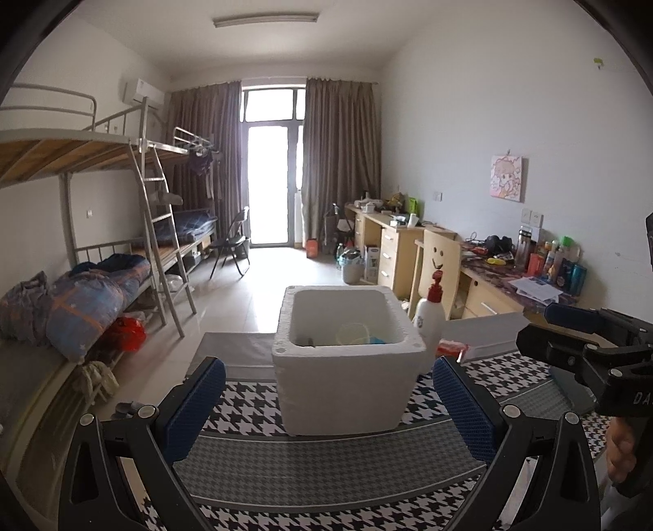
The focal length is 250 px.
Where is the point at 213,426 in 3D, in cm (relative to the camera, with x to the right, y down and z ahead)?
(-17.6, 21.7, 31.2)

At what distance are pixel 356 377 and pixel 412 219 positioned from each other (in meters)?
1.86

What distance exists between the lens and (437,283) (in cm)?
39.6

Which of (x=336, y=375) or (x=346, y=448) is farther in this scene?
(x=346, y=448)

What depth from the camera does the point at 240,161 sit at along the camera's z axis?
3.21m

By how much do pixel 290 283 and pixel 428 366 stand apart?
2324 millimetres

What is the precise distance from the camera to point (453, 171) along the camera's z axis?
6.018 feet

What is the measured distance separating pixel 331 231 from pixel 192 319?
2099 mm

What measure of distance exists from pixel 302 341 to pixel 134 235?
3344 millimetres

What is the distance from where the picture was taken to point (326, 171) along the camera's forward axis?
3444mm

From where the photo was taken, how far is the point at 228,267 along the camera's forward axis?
304.8cm

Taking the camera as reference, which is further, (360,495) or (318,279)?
(318,279)

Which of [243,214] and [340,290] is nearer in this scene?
[340,290]

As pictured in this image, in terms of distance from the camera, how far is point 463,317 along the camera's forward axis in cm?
111.5

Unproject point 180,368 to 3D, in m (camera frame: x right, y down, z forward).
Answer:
(-0.954, 0.538, 1.356)

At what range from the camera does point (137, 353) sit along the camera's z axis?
54.29 inches

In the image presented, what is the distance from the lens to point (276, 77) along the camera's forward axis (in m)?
2.75

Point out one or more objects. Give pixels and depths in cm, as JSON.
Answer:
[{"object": "bench", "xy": [326, 465], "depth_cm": 27.1}, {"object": "white foam box", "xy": [347, 368], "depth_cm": 26.0}]
